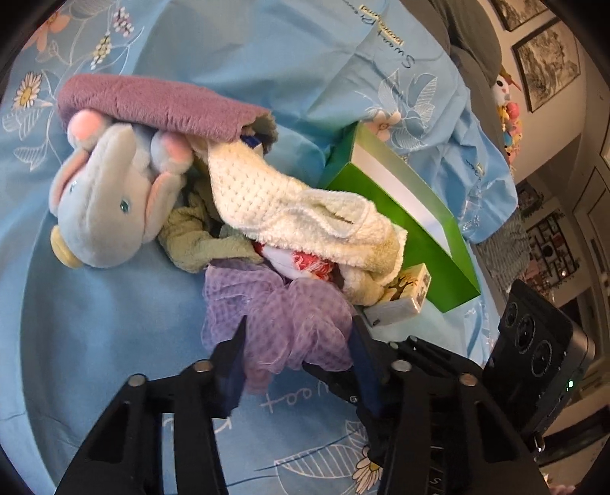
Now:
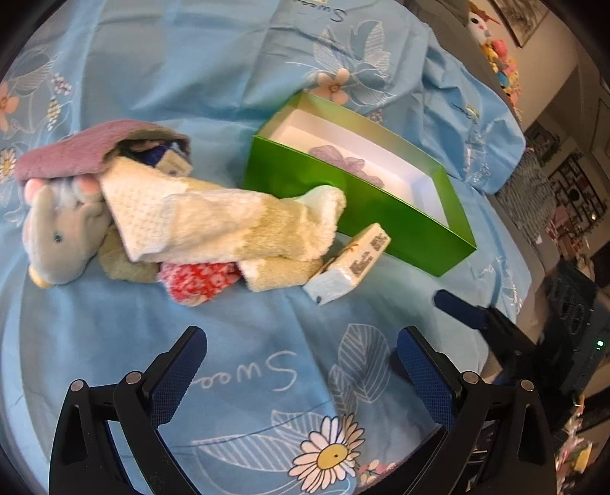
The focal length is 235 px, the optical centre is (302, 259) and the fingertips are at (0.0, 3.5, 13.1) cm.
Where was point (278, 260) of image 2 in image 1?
[370, 278]
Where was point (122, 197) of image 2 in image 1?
[233, 181]
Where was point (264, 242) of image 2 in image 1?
[385, 257]
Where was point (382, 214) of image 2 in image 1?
[420, 255]
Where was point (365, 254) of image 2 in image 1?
[421, 289]
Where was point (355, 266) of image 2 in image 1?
[418, 298]
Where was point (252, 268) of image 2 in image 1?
[357, 279]
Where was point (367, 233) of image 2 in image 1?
[420, 271]
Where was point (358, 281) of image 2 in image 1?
[419, 311]
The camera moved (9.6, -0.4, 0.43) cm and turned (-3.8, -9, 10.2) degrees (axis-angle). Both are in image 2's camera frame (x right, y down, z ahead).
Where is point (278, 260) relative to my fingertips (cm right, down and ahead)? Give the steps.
Same point in image 1: (370, 278)
Lens distortion: small
With the camera's turn undone = (370, 278) rotated by (3.8, 9, -10.2) degrees = (413, 247)
Shift in x = 413 − 278 = 135 px
Pixels from centre = 413 − 302 = 111 px
Depth = (focal length × move right − pixels from centre × move ahead) ÷ shift = (235 × 9.6 − 111 × 0.43) ÷ 135 = (2256 − 47.73) ÷ 135 = 2208.27 ÷ 135 = 16.4 cm
Right of the camera = (x − centre x) × depth ÷ focal length = (278 − 302) × 16.4 ÷ 235 = -1.7 cm
Down from the camera = (y − centre y) × depth ÷ focal length = (260 − 259) × 16.4 ÷ 235 = 0.1 cm
Offset = (right, down, depth) − fingertips = (-1.7, 0.1, 16.4) − (0.0, 3.5, 13.1) = (-1.7, -3.4, 3.3) cm
Would closing now pinch that exact spot? no
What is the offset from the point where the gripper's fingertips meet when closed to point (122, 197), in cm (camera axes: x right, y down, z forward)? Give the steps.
Same point in image 1: (233, 181)
Lens distortion: too large to triangulate
Depth by eye ≈ 12.3 cm
Right of the camera ≈ -12.4 cm
Down from the camera ≈ -4.3 cm
Offset = (right, down, depth) − fingertips = (-12.4, -4.3, 12.3) − (0.0, 3.5, 13.1) = (-12.4, -7.8, -0.8) cm
Would closing now pinch that exact spot? no
